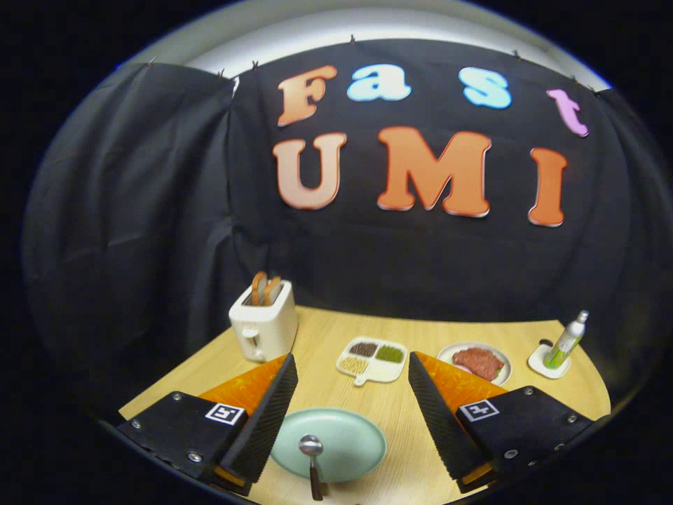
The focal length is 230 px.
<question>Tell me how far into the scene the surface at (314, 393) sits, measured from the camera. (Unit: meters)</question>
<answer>0.421 meters.</answer>
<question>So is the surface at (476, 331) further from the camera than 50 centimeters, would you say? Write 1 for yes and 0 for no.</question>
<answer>1</answer>
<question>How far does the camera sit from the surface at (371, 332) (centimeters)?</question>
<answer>68.1 centimeters.</answer>
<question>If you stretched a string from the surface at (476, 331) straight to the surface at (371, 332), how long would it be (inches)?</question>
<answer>That's roughly 14.0 inches.</answer>
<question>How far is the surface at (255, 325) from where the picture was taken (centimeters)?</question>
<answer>About 48.3 centimeters from the camera.</answer>
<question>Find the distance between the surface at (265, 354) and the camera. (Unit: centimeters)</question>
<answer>That's 50.5 centimeters.</answer>
